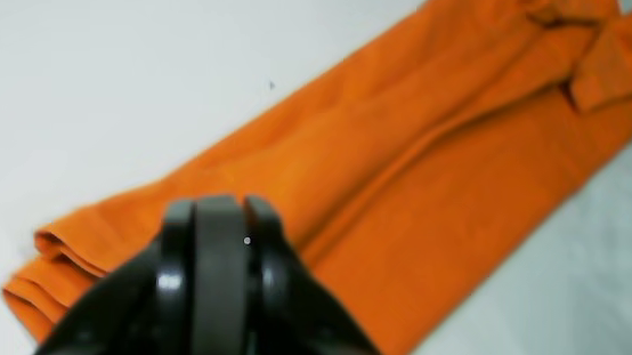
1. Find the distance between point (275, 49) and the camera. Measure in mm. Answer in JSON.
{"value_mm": 366}
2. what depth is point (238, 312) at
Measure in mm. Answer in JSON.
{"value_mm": 92}
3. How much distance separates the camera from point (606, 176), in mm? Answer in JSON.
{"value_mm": 510}
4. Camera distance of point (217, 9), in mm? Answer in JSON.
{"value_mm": 354}
